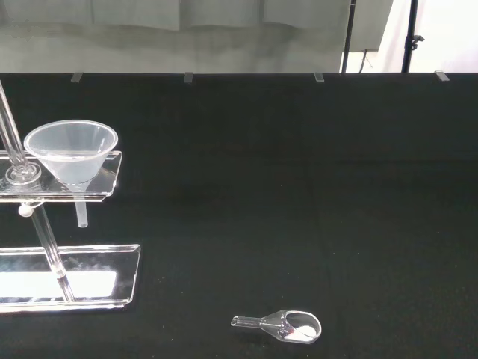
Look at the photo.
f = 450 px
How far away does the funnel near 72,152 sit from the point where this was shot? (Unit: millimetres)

Roughly 491 millimetres

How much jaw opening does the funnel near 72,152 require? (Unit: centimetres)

Roughly 7.5 centimetres

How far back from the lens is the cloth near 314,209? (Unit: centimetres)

Roughly 71.3 centimetres

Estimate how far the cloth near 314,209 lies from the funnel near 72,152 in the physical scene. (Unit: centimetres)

Roughly 37.6 centimetres

